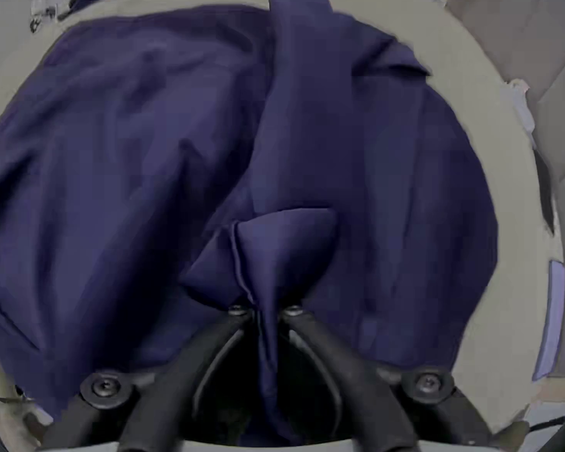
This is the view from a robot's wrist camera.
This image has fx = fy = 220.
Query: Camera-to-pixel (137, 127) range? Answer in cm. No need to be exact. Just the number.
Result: 11
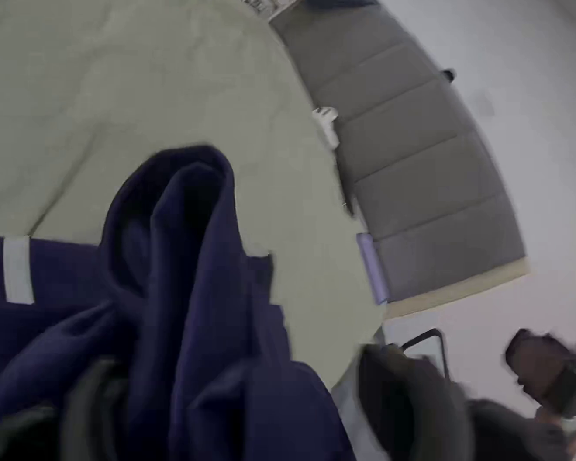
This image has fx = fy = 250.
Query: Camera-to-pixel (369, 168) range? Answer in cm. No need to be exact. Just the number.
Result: 58
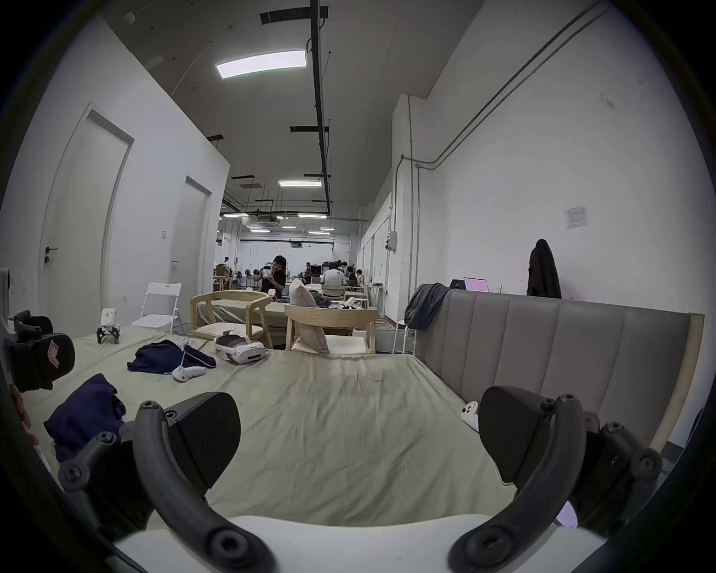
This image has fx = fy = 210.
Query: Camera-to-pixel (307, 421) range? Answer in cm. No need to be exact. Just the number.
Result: 49
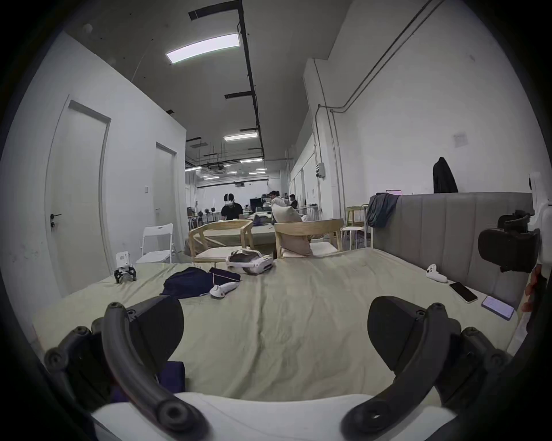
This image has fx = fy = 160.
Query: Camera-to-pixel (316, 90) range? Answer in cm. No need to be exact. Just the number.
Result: 341
